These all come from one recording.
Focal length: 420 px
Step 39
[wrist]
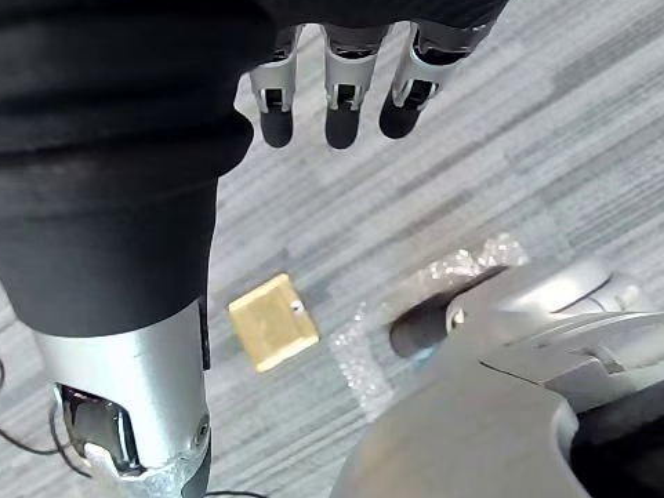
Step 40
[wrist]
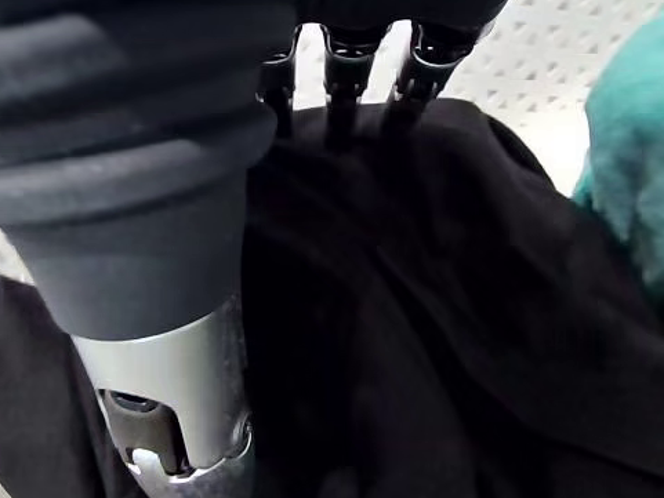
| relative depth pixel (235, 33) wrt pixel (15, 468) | -5.3 centimeters. |
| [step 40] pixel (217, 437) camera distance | 7.4 centimeters. |
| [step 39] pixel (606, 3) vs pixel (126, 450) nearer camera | Pixel (126, 450). |
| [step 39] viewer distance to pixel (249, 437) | 63.8 centimeters. |
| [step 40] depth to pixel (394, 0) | 7.8 centimeters. |
